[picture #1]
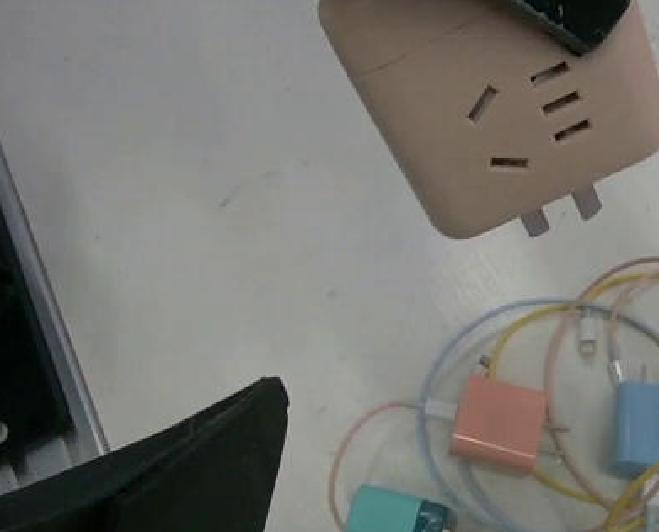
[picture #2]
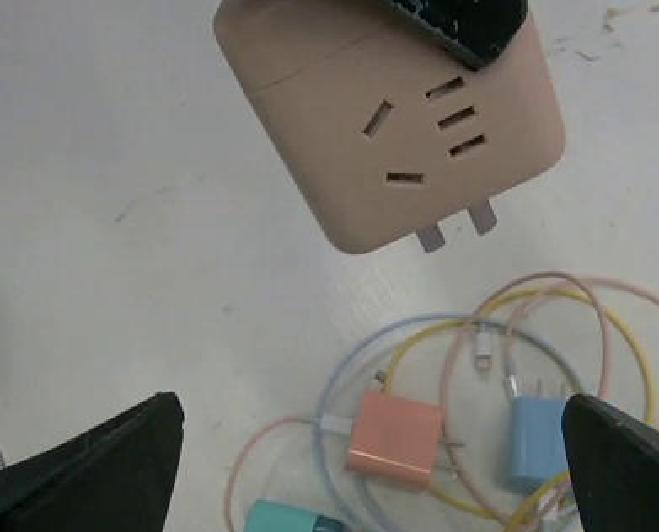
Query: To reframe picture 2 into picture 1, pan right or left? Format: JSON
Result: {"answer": "left"}
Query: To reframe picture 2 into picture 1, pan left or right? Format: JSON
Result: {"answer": "left"}
